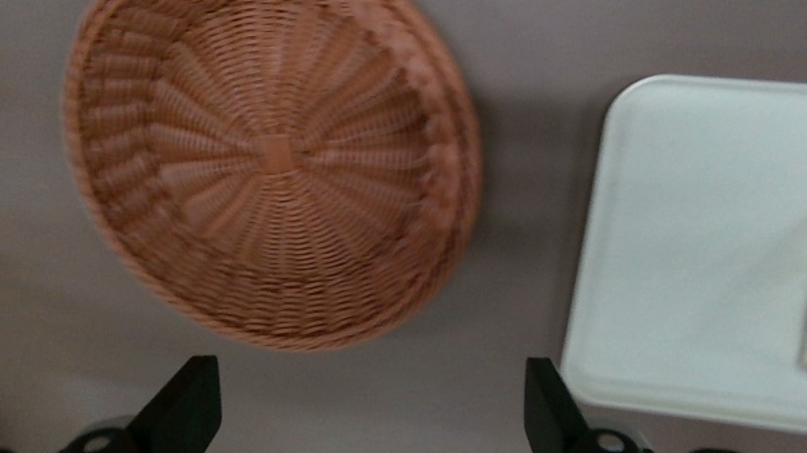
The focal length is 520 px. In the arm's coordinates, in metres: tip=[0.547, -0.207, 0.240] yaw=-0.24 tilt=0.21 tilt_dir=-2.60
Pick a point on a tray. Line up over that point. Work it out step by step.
Tray: at (692, 257)
Spot straight below the gripper: (440, 182)
Gap right in the picture ≈ 0.184 m
Gap up in the picture ≈ -0.062 m
Picture right, in the arm's axes = (cos(yaw), sin(yaw)) = (cos(-0.24), sin(-0.24)) = (0.971, -0.238)
Picture up, in the arm's axes = (-sin(yaw), cos(yaw)) = (0.238, 0.971)
Move = gap right × picture right + gap up × picture up = 0.184 × (0.971, -0.238) + (-0.062) × (0.238, 0.971) = (0.164, -0.104) m
Goal = tip + move = (0.547, -0.207) + (0.164, -0.104) = (0.711, -0.311) m
Length of the move = √(0.164² + (-0.104)²) = 0.194 m
Lined up already (within 0.02 m)? 0.194 ≥ 0.02, so no
